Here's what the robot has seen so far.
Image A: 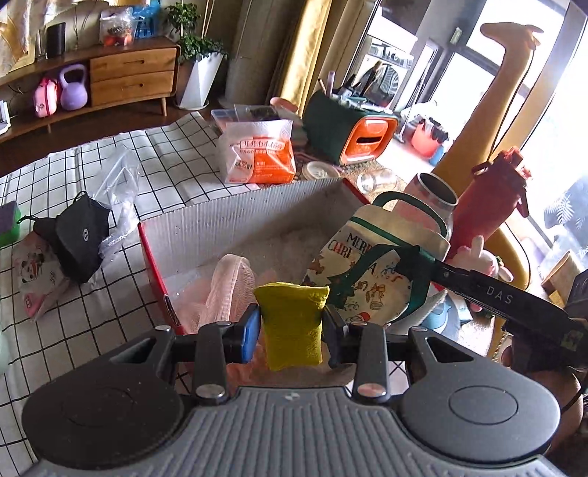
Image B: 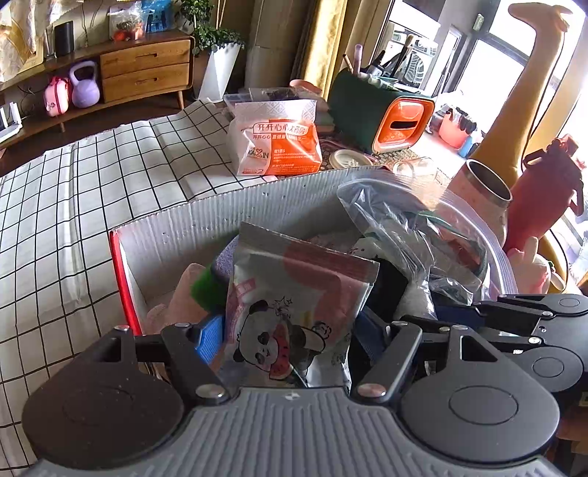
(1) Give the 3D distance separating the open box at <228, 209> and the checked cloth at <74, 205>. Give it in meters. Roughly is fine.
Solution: 0.27
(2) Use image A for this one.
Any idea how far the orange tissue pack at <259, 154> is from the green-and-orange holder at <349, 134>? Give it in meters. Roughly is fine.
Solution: 0.20
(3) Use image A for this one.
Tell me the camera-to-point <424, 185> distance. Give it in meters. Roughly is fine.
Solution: 0.39
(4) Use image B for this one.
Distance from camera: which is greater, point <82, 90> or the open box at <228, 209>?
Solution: point <82, 90>
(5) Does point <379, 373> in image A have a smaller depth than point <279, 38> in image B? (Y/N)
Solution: Y
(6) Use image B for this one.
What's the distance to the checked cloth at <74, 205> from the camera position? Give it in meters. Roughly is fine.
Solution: 0.30
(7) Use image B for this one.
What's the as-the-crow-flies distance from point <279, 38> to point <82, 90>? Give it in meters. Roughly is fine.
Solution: 1.16
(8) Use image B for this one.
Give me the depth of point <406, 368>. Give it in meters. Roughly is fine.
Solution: 0.07
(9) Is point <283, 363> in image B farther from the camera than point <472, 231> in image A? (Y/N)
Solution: N
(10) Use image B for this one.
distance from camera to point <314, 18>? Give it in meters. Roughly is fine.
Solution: 1.11
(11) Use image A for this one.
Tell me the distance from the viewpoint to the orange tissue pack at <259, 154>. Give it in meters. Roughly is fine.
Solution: 0.44
